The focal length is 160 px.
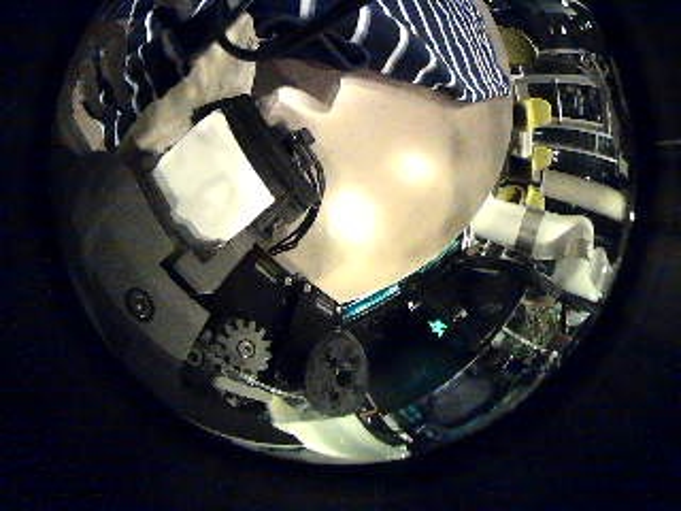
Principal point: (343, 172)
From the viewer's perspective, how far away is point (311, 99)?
0.10 meters

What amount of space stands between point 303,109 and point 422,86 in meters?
0.11

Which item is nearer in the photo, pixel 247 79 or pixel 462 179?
pixel 247 79

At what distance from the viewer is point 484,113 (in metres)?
0.17

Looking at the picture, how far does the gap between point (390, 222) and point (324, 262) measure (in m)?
0.07

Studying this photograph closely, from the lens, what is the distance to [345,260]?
4.84 inches

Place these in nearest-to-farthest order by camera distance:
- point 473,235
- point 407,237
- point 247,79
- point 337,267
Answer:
point 247,79
point 337,267
point 407,237
point 473,235

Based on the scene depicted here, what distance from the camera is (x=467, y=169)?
169mm

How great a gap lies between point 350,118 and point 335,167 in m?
0.04

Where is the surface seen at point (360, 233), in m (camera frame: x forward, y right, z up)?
(0.124, 0.014, -0.048)

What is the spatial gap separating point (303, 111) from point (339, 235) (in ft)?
0.30

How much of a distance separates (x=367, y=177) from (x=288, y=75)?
0.09m

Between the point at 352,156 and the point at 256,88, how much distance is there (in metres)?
0.08

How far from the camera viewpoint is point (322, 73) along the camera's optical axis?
0.09 metres

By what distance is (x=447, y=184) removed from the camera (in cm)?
15.7

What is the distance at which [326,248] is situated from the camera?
0.377ft

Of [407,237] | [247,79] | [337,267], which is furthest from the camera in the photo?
[407,237]

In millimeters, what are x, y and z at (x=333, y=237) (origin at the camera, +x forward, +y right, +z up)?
(115, -8, -49)

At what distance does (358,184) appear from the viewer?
0.12 meters

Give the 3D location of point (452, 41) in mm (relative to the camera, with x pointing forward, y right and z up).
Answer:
(133, 132, 158)

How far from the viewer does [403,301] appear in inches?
9.32

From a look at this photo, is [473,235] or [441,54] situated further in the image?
[473,235]

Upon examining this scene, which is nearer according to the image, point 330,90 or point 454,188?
point 330,90
